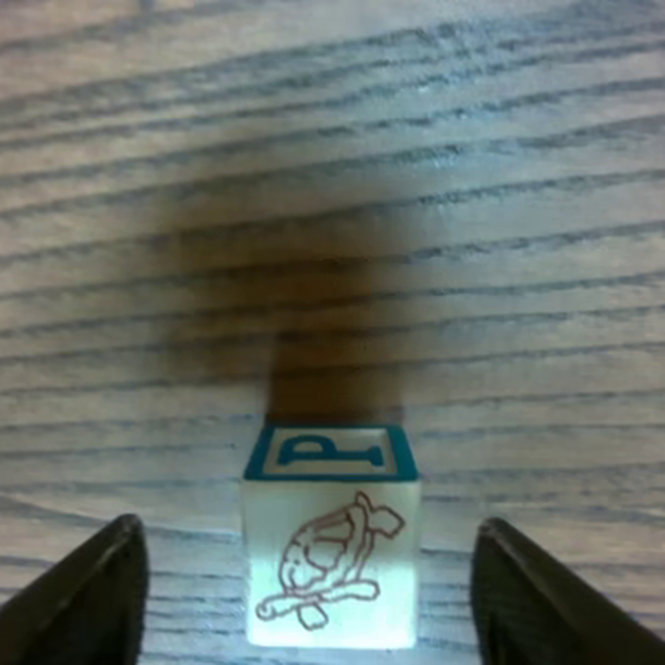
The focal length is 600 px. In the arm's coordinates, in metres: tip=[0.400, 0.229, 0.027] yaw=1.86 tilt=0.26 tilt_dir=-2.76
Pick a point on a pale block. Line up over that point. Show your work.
Pale block: pixel (331, 481)
Spot straight below the gripper: (306, 542)
Gap right in the picture ≈ 0.004 m
Gap up in the picture ≈ 0.011 m
Picture right, in the arm's axes = (cos(yaw), sin(yaw)) = (cos(1.86), sin(1.86)) = (-0.285, 0.958)
Picture up, in the arm's axes = (-sin(yaw), cos(yaw)) = (-0.958, -0.285)
Move = gap right × picture right + gap up × picture up = 0.004 × (-0.285, 0.958) + 0.011 × (-0.958, -0.285) = (-0.012, 0.001) m
Target = tip + move = (0.400, 0.229) + (-0.012, 0.001) = (0.388, 0.230) m
Distance to move = √((-0.012)² + 0.001²) = 0.012 m
Lined up to begin with (within 0.02 m)? 0.012 < 0.02, so yes
